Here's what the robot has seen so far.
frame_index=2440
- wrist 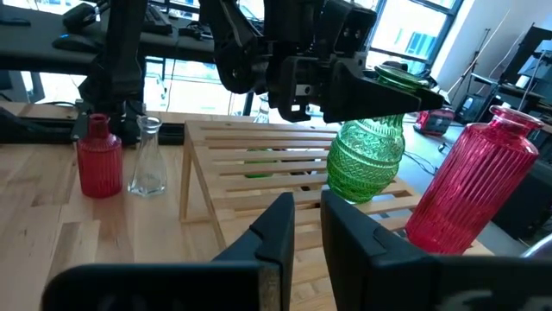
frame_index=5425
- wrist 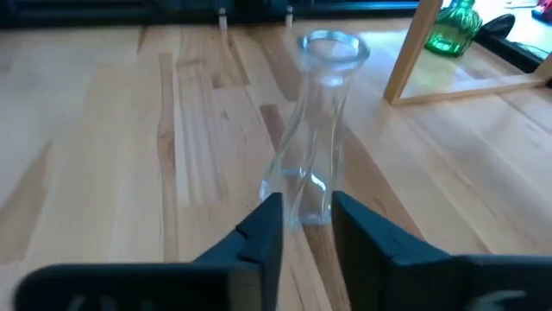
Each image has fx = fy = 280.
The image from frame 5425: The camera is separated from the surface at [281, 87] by 335 mm.
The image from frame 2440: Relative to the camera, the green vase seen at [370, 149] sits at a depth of 276 mm.
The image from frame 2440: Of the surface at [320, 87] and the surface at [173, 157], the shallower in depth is the surface at [320, 87].
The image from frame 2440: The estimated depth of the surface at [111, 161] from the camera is 432 mm.
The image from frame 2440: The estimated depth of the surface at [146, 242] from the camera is 390 mm.
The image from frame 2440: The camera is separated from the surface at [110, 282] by 35 mm.
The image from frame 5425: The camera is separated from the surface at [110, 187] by 220 mm.
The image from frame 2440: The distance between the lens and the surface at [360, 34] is 293 mm.
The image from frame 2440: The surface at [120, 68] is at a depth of 492 mm.
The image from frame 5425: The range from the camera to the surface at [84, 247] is 185 mm.
